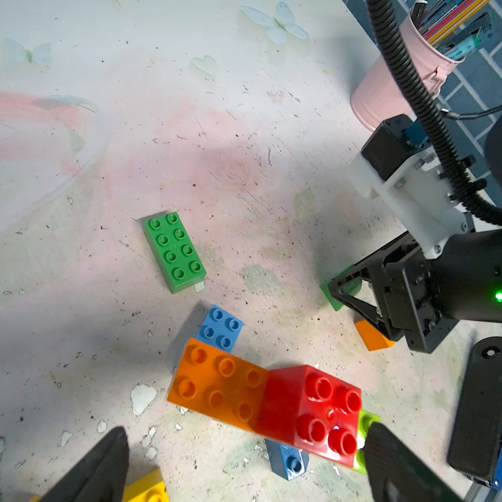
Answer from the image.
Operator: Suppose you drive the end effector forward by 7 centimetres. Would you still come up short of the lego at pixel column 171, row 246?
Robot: yep
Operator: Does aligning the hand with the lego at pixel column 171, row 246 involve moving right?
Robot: nope
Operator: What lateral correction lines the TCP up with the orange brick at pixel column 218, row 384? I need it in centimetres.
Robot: left: 1.5
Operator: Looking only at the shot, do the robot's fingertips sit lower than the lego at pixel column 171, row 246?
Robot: yep
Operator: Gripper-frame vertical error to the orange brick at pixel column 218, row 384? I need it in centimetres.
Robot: down: 2.9
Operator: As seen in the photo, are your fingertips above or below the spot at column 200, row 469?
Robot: above
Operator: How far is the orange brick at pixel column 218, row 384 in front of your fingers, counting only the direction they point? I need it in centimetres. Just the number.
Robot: 4.4
